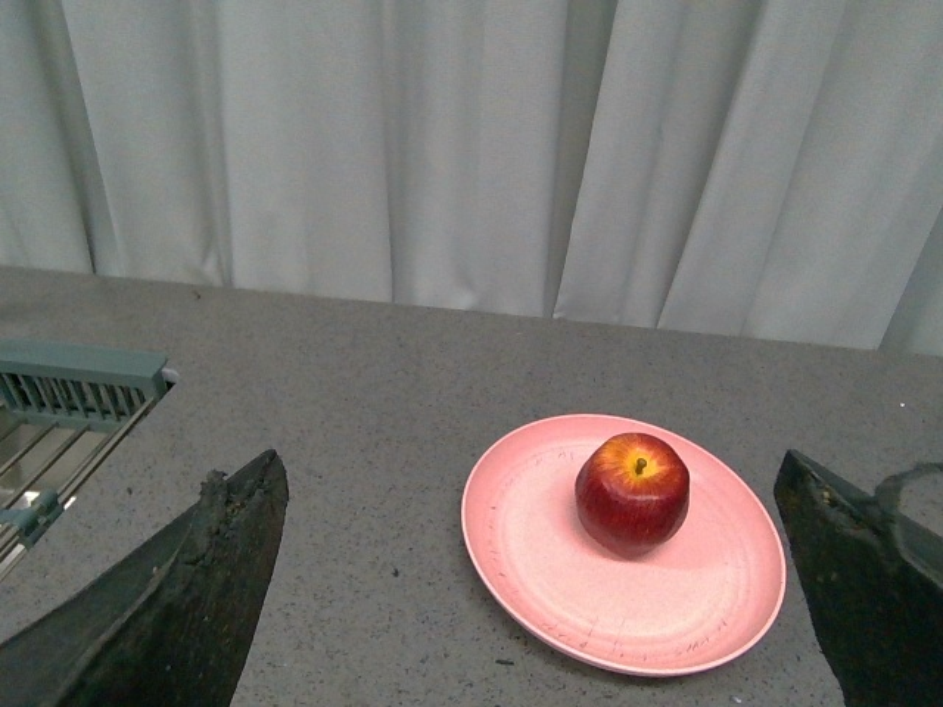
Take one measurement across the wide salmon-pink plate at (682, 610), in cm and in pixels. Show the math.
Physical size ≈ 22.2 cm
Edges: (473, 470), (772, 619)
Apparent size = √((772 − 473)² + (619 − 470)²) = 334 px
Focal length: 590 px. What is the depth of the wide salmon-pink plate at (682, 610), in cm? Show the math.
Distance = focal length × physical size / apparent size = 590 × 22.2 / 334 = 39.2 cm
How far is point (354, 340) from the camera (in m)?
0.662
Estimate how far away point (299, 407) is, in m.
0.559
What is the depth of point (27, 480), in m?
0.530
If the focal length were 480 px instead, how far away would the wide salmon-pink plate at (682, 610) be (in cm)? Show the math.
Distance = focal length × physical size / apparent size = 480 × 22.2 / 334 = 31.9 cm
